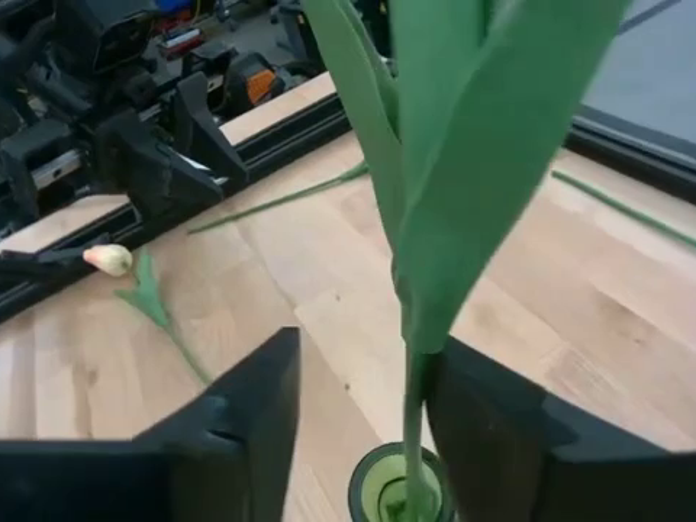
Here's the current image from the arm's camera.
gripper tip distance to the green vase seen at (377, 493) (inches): 3.2
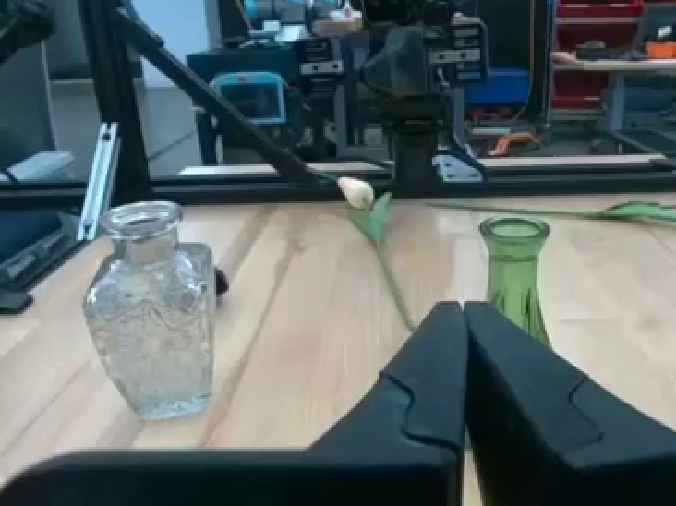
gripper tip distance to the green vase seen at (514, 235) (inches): 7.9
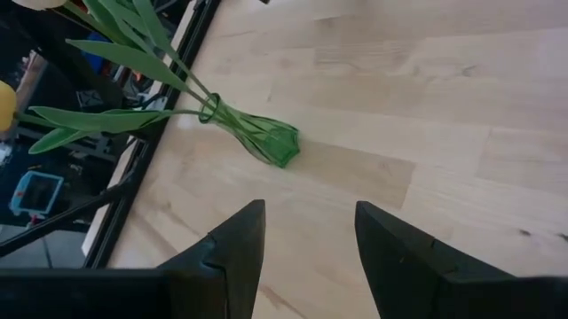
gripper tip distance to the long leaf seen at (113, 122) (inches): 7.4
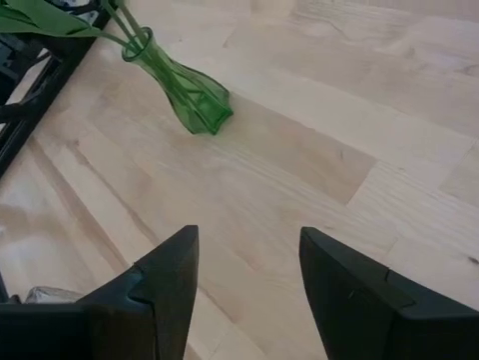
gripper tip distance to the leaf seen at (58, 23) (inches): 7.6
